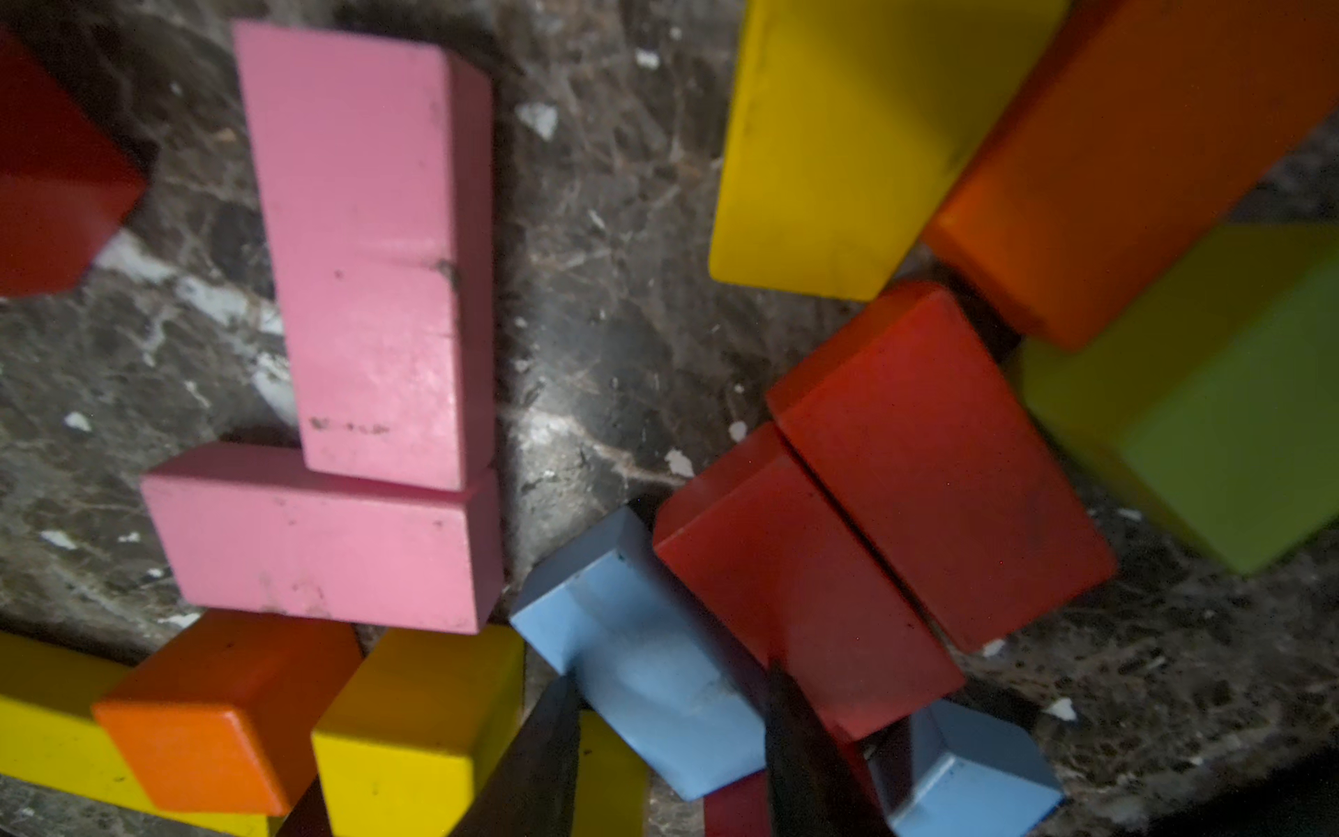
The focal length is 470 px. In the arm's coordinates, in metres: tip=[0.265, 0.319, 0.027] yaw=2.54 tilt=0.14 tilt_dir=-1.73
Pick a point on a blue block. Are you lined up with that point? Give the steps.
Blue block: at (638, 638)
Where the gripper would land: (666, 694)
Offset right in the image ≈ -0.005 m
Offset up in the image ≈ 0.013 m
Image right, in the arm's axes = (cos(yaw), sin(yaw)) = (cos(2.54), sin(2.54)) = (-0.824, 0.566)
Image up, in the arm's axes = (-sin(yaw), cos(yaw)) = (-0.566, -0.824)
Move = offset right · image right + offset up · image up = -0.005 · (-0.824, 0.566) + 0.013 · (-0.566, -0.824) = (-0.003, -0.014) m
Goal = tip + move = (0.265, 0.319) + (-0.003, -0.014) = (0.262, 0.305) m
Distance to move = √((-0.003)² + (-0.014)²) = 0.014 m
Lined up (within 0.02 m)? 0.014 < 0.02, so yes
